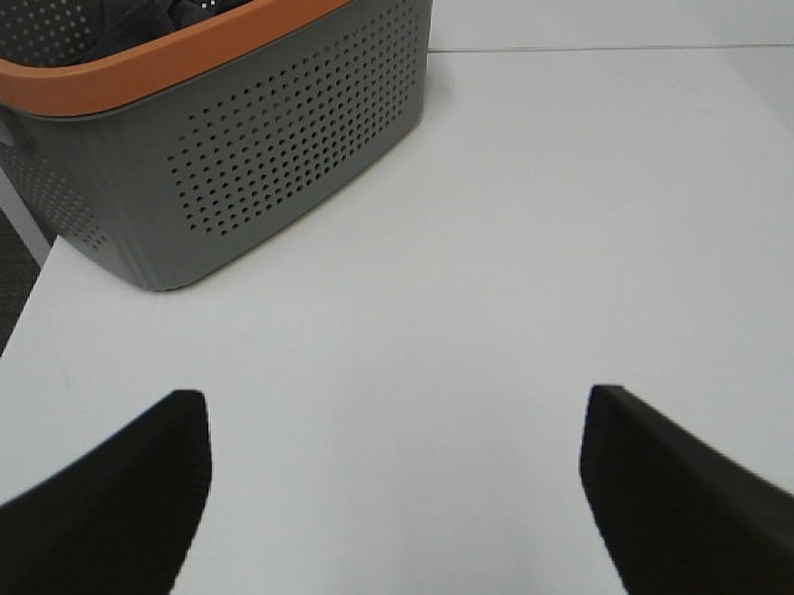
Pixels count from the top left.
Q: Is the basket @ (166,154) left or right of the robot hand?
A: Left, I think.
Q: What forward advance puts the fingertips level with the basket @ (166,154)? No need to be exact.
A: About 11 inches.
